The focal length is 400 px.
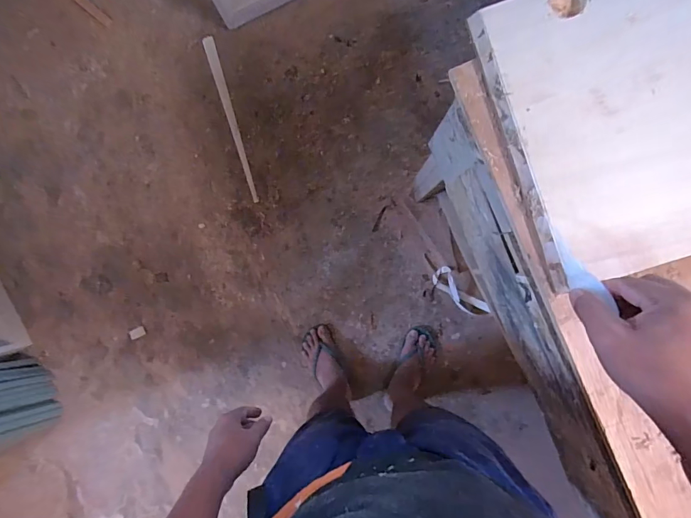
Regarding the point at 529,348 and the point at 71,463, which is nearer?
the point at 529,348

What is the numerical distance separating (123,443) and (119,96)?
1.187 metres

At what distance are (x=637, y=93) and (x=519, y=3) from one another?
0.158 meters

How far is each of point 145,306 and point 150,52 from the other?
830 millimetres

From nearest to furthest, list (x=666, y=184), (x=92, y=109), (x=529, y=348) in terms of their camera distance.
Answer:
(x=666, y=184)
(x=529, y=348)
(x=92, y=109)

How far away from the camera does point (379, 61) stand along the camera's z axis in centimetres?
127.1

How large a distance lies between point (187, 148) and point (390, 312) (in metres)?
0.846

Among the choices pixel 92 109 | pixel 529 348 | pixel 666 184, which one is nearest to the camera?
pixel 666 184

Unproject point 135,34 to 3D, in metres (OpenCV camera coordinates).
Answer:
(-0.679, -0.727, 1.276)

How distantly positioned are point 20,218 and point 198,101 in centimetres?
71.7

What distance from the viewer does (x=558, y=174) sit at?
0.449 meters

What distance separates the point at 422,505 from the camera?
27.4 cm

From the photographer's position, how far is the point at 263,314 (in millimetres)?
1325

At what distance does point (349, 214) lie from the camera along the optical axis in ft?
4.247

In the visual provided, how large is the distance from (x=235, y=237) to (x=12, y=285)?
74.8cm

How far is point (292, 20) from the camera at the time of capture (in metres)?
1.288

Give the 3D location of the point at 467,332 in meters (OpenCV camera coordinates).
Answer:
(0.389, 0.237, 1.314)

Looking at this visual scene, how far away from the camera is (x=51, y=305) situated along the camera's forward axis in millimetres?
1332

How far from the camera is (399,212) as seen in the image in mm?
1287

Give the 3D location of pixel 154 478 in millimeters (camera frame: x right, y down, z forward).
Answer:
(-669, 765, 1379)

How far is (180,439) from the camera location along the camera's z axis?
4.533ft

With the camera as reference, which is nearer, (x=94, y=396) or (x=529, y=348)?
(x=529, y=348)
